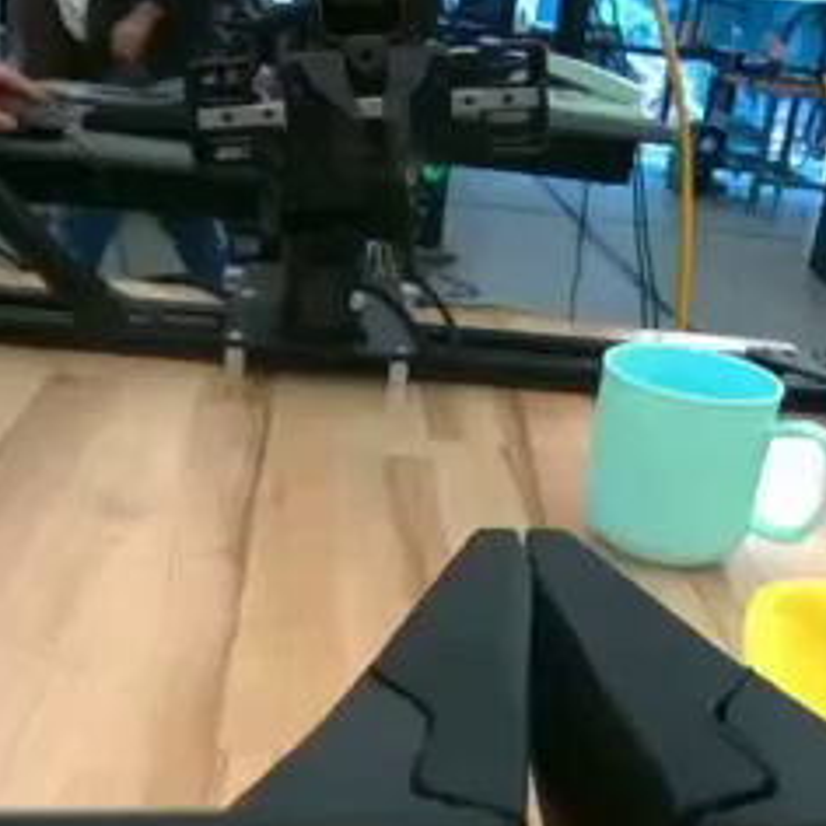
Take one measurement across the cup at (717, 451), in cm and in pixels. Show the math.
Real size ≈ 10.5 cm
Edges: (705, 566), (728, 357)
Size in pixels = √((728 - 705)² + (566 - 357)²) = 210 px
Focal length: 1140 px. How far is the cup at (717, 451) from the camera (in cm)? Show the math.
Distance from the camera = focal length × real size / size in pixels = 1140 × 10.5 / 210 = 57.0 cm
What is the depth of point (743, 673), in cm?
7.6
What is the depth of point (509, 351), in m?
0.806
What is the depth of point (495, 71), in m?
0.589
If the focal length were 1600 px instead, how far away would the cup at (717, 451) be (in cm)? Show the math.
Distance from the camera = focal length × real size / size in pixels = 1600 × 10.5 / 210 = 80.0 cm
